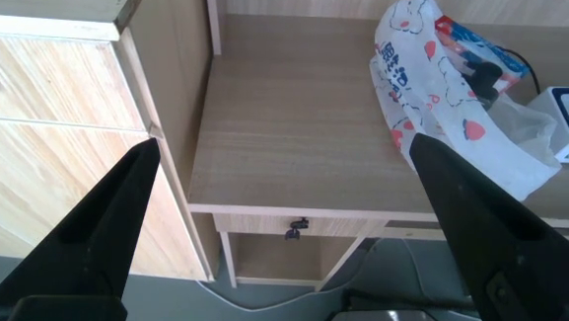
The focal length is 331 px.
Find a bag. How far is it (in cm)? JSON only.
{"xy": [441, 86], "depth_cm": 44.2}
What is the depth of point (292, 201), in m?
0.47
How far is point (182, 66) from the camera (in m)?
0.48
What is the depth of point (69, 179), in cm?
52.9
